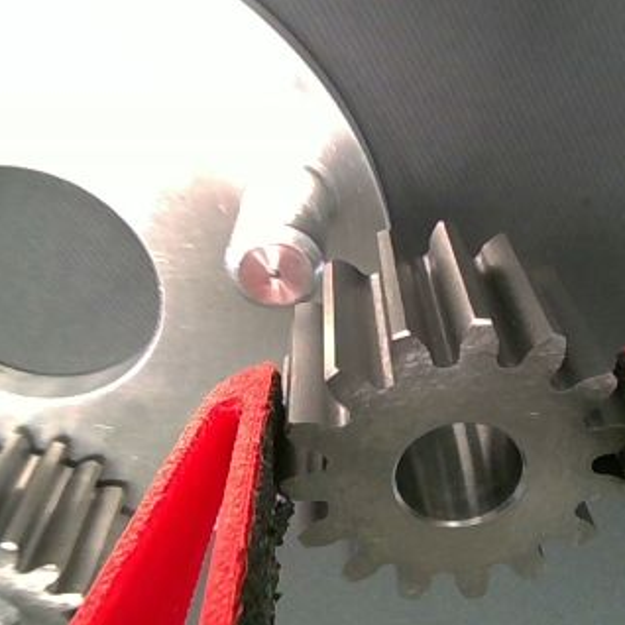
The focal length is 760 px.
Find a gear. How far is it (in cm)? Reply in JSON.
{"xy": [415, 354], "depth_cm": 8.0}
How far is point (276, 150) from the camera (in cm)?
12.9
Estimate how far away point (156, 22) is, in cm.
11.9
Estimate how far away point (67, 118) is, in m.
0.125
